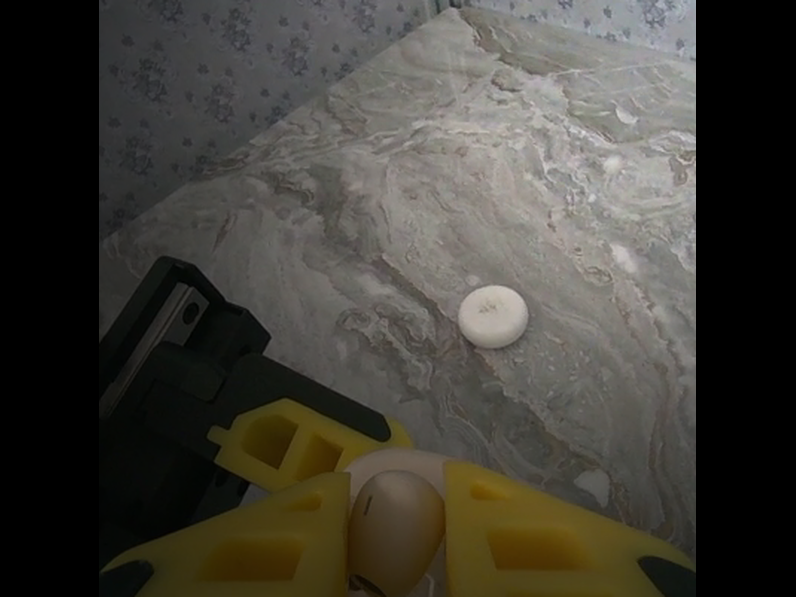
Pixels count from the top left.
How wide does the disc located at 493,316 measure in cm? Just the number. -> 4.9
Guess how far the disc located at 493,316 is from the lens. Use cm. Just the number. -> 40.8
